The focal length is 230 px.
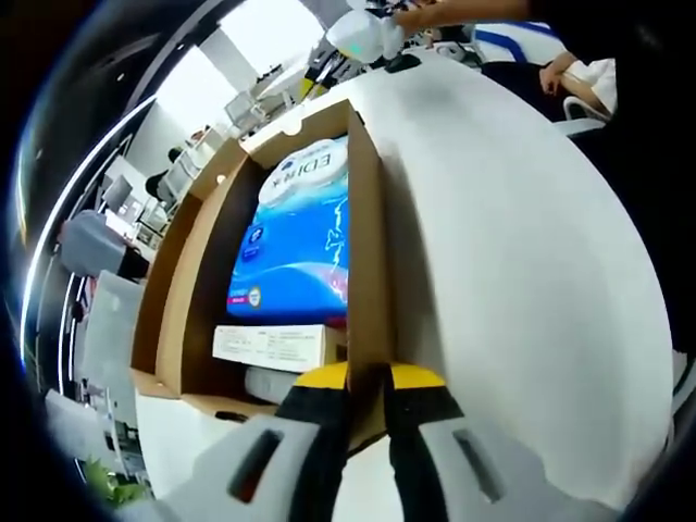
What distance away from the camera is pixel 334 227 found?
0.519 feet

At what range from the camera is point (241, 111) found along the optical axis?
228.5 centimetres

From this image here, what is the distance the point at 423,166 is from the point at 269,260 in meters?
0.187

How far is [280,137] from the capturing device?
24.1 centimetres

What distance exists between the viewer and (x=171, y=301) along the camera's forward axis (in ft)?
0.638

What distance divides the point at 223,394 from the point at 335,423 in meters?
0.152

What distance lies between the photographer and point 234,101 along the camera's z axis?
2.144m

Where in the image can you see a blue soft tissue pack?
(299, 246)

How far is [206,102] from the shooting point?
7.630 ft

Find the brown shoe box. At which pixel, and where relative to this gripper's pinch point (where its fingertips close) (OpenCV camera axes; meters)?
[191,284], offset (-0.159, -0.032, 0.048)

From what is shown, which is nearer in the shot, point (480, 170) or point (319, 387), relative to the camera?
point (319, 387)

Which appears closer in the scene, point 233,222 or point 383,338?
point 383,338

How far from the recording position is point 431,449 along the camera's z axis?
0.047 m

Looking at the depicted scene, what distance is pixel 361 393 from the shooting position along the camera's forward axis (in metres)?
0.091

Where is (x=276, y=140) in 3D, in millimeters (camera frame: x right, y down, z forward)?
(-109, -157, 244)

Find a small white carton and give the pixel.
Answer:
(271, 346)

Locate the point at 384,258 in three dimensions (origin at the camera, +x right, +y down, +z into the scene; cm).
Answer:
(1.7, -0.5, 18.0)

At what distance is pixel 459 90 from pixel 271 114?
129.50 inches

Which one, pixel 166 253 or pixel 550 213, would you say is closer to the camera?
pixel 550 213

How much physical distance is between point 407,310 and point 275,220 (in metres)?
0.138
